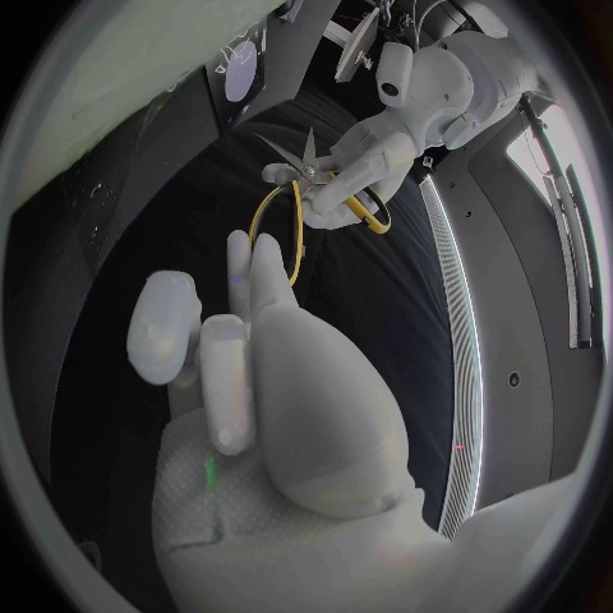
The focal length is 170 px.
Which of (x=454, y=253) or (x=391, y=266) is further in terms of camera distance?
(x=454, y=253)

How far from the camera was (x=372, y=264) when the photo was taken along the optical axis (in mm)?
840

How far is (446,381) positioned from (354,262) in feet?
3.406

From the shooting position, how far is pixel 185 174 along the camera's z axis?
1.633 ft

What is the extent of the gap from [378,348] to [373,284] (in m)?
0.254

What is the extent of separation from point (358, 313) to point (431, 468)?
0.963 meters

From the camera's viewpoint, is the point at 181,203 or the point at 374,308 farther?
the point at 374,308

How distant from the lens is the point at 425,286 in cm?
110.3

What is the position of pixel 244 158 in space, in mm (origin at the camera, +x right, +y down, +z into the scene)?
(-259, -537, 640)

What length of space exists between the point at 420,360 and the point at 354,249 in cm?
66.0

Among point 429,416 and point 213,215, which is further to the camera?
point 429,416

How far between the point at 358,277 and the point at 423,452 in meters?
0.899

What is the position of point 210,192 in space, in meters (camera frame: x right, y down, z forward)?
(-0.338, -0.339, 0.525)

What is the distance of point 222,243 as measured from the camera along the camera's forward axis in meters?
0.504

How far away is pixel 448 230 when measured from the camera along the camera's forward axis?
4.519 ft

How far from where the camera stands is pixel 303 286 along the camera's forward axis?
61.7cm

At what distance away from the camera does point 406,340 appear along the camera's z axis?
83.2cm

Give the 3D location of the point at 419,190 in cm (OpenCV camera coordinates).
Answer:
(165.8, -131.2, 187.3)

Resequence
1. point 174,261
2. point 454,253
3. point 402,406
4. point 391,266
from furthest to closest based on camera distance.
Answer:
1. point 454,253
2. point 391,266
3. point 402,406
4. point 174,261

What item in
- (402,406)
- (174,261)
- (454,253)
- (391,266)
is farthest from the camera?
(454,253)

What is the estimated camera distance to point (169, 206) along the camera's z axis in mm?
440

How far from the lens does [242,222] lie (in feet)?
1.817

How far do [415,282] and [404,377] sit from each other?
22.47 inches
